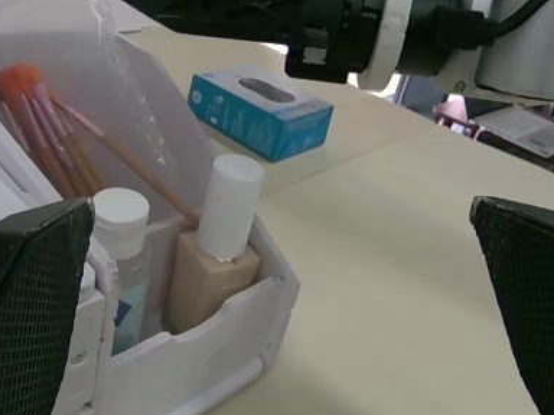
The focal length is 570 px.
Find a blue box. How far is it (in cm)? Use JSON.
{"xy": [254, 107], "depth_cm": 52.7}
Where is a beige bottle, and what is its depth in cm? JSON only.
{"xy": [215, 267], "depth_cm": 26.8}
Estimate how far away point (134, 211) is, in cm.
22.4
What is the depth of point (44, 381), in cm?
7.6
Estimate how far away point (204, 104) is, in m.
0.566
